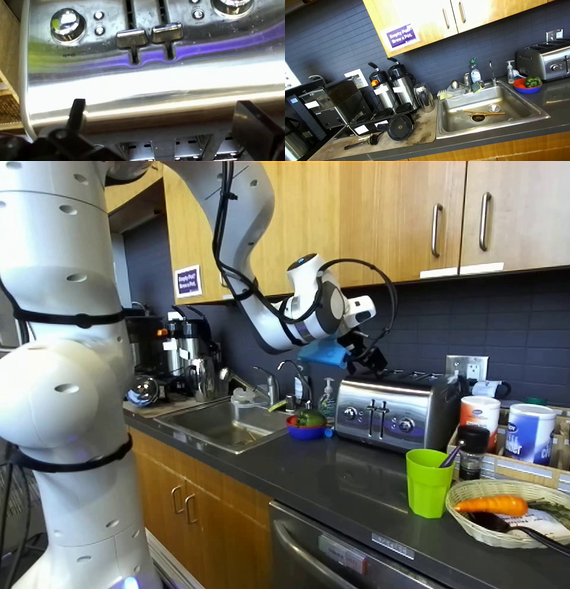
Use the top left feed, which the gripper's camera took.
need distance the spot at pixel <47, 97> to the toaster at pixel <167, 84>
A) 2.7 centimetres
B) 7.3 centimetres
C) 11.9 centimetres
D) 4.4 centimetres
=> C
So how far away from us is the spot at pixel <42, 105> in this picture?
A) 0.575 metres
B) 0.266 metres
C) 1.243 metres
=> B
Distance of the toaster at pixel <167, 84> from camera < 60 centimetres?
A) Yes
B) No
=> A
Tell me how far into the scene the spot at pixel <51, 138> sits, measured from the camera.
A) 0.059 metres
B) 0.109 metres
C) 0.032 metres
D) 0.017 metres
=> B
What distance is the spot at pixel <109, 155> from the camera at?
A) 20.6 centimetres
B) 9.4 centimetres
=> B
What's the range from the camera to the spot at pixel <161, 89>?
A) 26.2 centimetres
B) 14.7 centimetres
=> A
